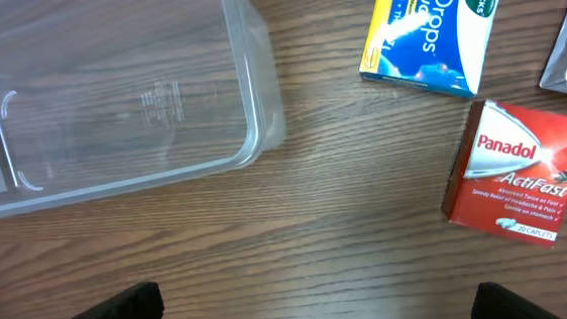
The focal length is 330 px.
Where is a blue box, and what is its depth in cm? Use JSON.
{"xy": [427, 44], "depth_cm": 21.7}
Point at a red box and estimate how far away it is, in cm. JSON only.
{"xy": [525, 145], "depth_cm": 21.4}
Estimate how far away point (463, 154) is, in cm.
23.2
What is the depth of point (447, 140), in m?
0.250
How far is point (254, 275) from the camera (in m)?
0.296
